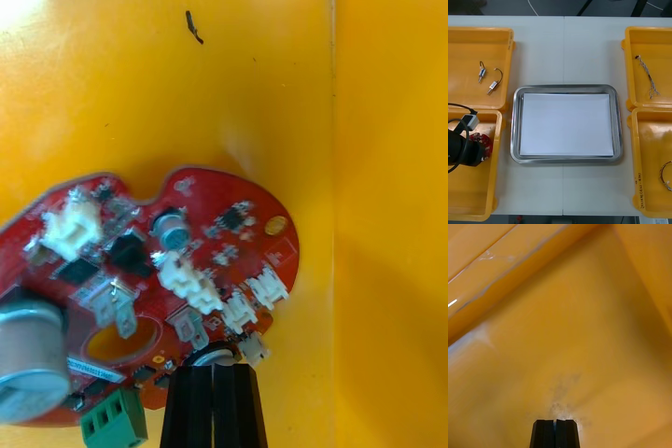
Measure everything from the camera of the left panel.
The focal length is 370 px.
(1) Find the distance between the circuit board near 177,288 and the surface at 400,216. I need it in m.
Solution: They're about 0.056 metres apart.
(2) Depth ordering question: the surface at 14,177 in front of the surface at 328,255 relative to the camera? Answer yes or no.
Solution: yes
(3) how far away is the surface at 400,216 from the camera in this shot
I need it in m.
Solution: It's roughly 0.089 metres from the lens.
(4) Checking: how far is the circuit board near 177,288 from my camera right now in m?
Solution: Maybe 0.088 metres.
